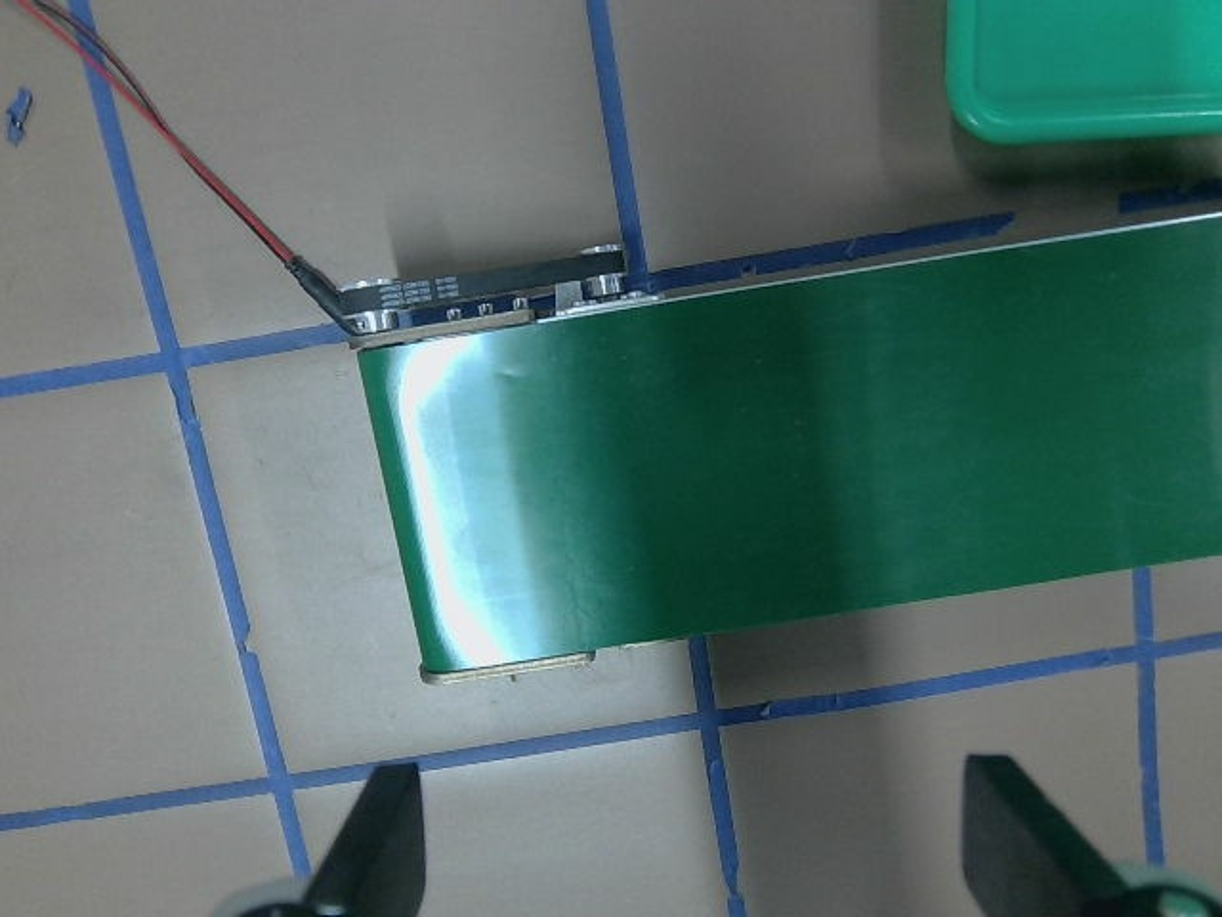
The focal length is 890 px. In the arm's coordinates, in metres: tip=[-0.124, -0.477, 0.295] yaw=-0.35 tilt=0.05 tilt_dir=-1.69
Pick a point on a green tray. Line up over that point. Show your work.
Green tray: at (1037, 67)
Spot straight below the gripper: (642, 509)
Offset right in the image ~ 0.194 m
Offset up in the image ~ 0.195 m
Image right, in the arm's axes = (cos(yaw), sin(yaw)) = (cos(-0.35), sin(-0.35)) = (0.939, -0.343)
Image up, in the arm's axes = (-sin(yaw), cos(yaw)) = (0.343, 0.939)
Move = offset right * image right + offset up * image up = 0.194 * (0.939, -0.343) + 0.195 * (0.343, 0.939) = (0.249, 0.117) m
New position = tip + move = (-0.124, -0.477) + (0.249, 0.117) = (0.125, -0.360) m
Length of the move = sqrt(0.249**2 + 0.117**2) = 0.275 m
Lined up to begin with (within 0.02 m)? 0.275 >= 0.02, so no
